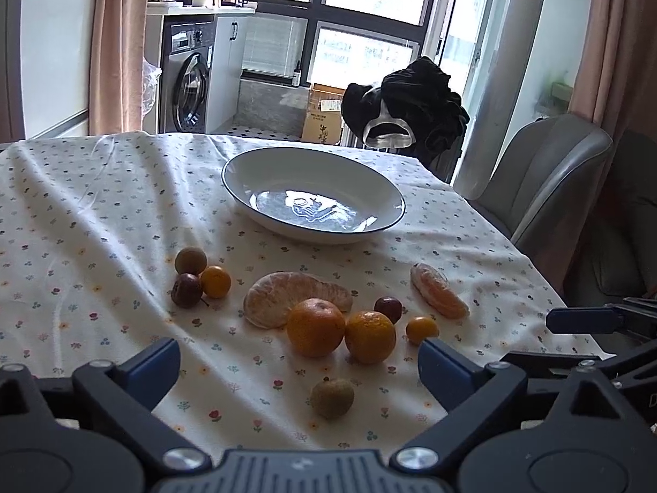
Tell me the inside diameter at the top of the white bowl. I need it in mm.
195
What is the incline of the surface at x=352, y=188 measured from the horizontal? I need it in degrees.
33
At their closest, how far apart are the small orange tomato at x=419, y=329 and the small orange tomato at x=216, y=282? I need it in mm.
146
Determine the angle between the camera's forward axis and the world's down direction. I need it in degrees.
57
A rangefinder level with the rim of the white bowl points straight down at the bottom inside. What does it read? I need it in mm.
32
